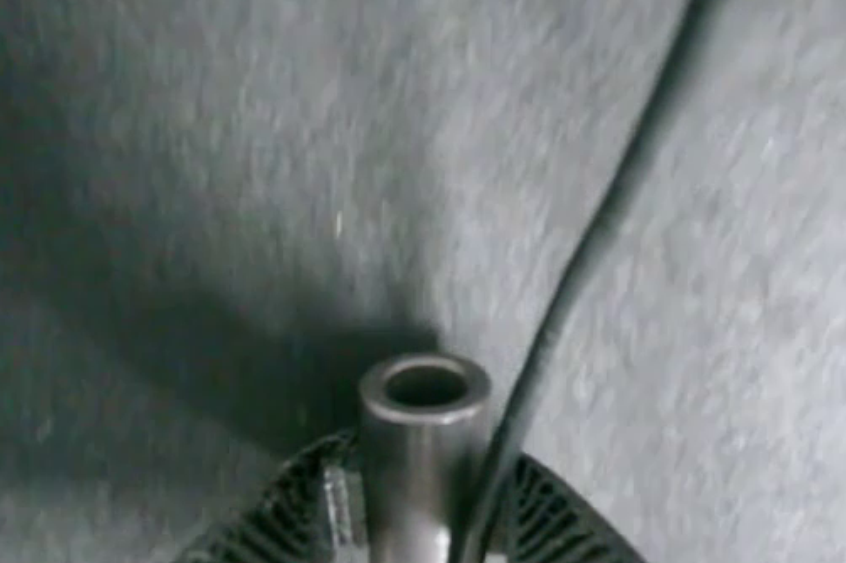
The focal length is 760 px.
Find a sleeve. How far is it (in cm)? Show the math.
Location: (413, 516)
Opposite edges: (364, 482), (474, 482)
Apparent span = 474 - 364 = 110 px
Actual span ≈ 1.6 cm
Distance = focal length * actual span / apparent span = 760 * 1.6 / 110 = 11.1 cm
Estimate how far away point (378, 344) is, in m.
0.127
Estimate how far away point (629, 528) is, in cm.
13.8
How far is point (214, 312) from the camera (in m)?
0.126
